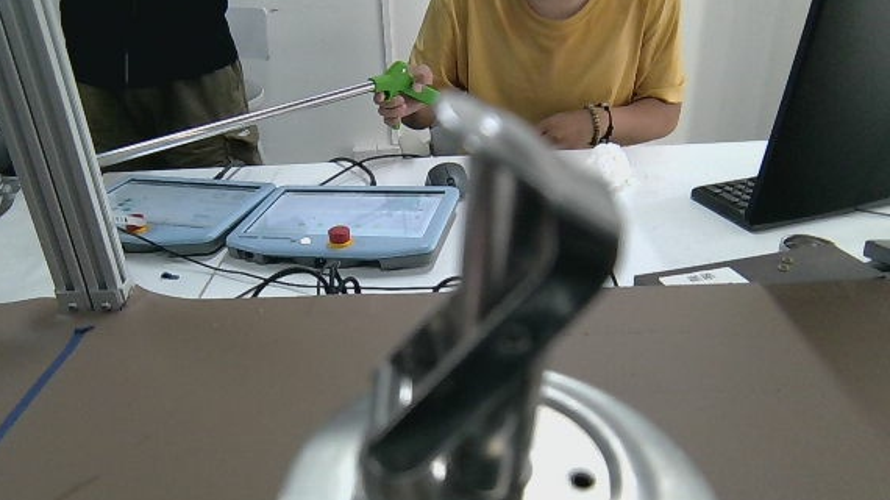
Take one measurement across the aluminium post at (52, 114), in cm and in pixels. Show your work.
Actual size ≈ 6.7 cm
Opposite edges: (4, 131), (81, 105)
Size in pixels = √((81 − 4)² + (131 − 105)²) = 81 px
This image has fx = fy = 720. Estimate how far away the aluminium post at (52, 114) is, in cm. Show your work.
Distance = focal length × actual size / size in pixels = 720 × 6.7 / 81 = 59.6 cm
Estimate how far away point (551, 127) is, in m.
1.294
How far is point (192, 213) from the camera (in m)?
1.094
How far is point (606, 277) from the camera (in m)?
0.127
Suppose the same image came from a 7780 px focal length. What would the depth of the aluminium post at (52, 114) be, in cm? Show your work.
Distance = focal length × actual size / size in pixels = 7780 × 6.7 / 81 = 643.5 cm
